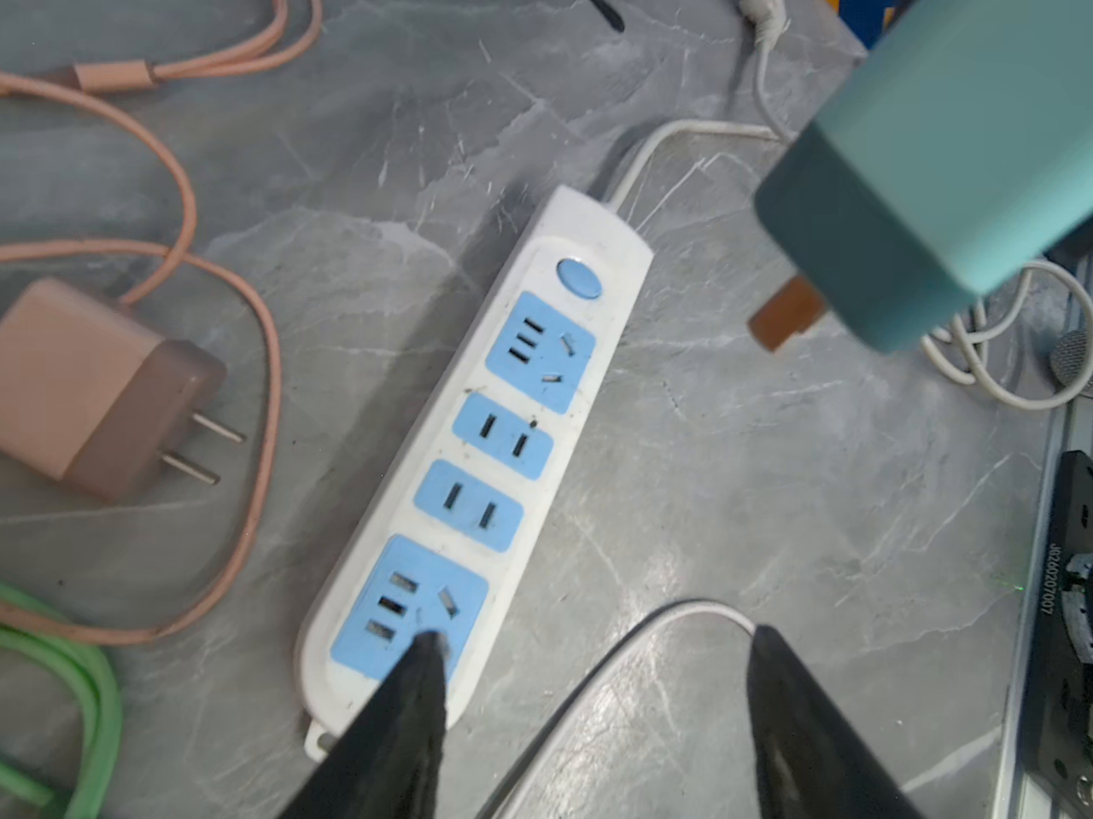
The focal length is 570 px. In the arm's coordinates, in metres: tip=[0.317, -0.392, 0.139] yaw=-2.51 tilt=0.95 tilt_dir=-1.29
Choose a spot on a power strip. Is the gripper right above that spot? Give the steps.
Power strip: pixel (435, 562)
Spot straight below the gripper: (467, 629)
Error right in the image ~ -0.011 m
Error up in the image ~ 0.018 m
Image right, in the arm's axes = (cos(yaw), sin(yaw)) = (cos(-2.51), sin(-2.51)) = (-0.807, -0.590)
Image up, in the arm's axes = (-sin(yaw), cos(yaw)) = (0.590, -0.807)
Move = error right * image right + error up * image up = -0.011 * (-0.807, -0.590) + 0.018 * (0.590, -0.807) = (0.019, -0.008) m
Target = tip + move = (0.317, -0.392) + (0.019, -0.008) = (0.336, -0.400) m
Distance to move = sqrt(0.019**2 + (-0.008)**2) = 0.021 m
Lined up (within 0.02 m)? 0.021 >= 0.02, so no
